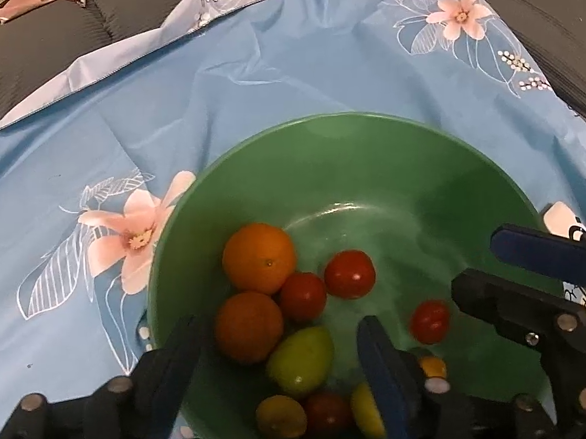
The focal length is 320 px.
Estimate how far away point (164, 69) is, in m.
0.38
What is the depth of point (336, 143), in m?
0.20
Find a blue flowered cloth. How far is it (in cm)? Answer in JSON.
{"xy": [9, 260], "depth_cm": 23.0}
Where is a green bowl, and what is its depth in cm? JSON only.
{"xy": [393, 190], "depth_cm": 21.4}
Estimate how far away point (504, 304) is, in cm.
8.6
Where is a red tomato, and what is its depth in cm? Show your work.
Location: (350, 272)
Opposite edges: (324, 281), (374, 268)
Size in pixels = √((374 - 324)² + (281 - 268)²) = 52 px
Physical size ≈ 3.2 cm
Distance = focal length · physical size / size in pixels = 320 · 3.2 / 52 = 19.7 cm
